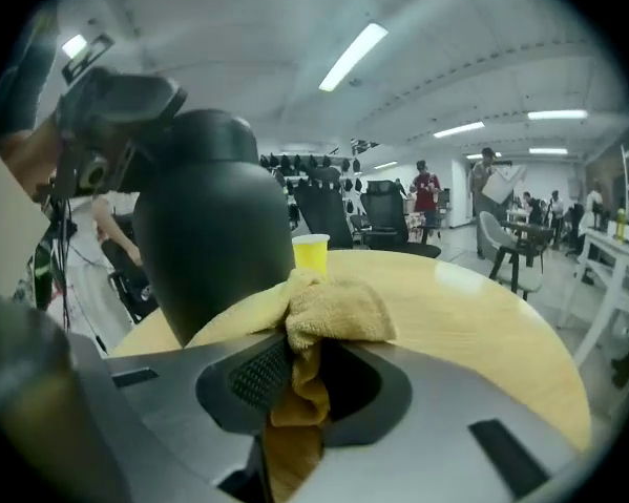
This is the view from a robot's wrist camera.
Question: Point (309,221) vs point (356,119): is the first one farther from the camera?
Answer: no

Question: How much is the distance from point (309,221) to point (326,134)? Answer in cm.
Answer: 376

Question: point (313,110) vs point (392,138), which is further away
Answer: point (392,138)

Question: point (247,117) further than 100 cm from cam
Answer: yes

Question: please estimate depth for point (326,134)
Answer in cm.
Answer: 352

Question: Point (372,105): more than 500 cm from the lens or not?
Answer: no

